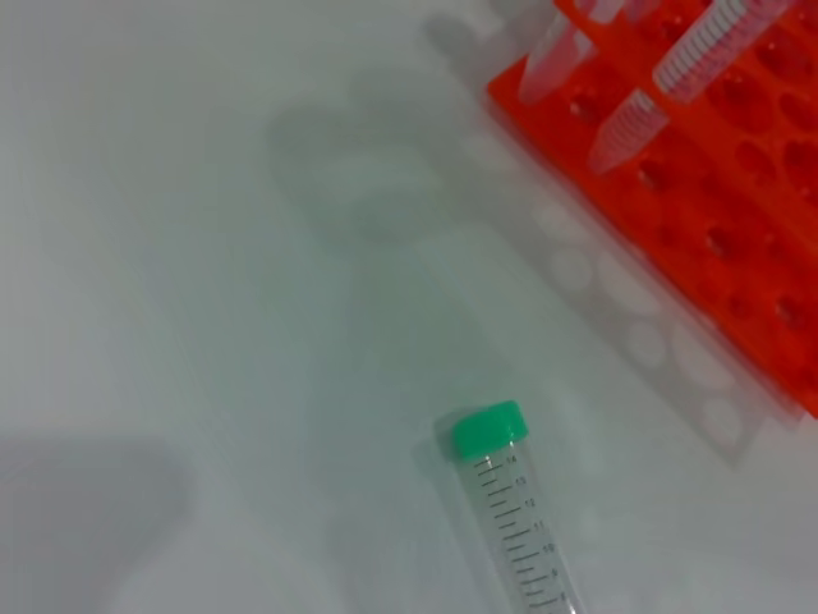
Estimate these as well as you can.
Q1. Is the cap at (490, 429) too wide to fit in the gripper, which opens to 0.9 inches?
A) Yes
B) No
A1. B)

Q2. In camera terms, the target is the test tube at (495, 470): what left/right, up/down and forward/back move should the cap at (490, 429) make to get there? Measure in inches.
A2. right 0.1 inches, down 0.5 inches, forward 0.1 inches

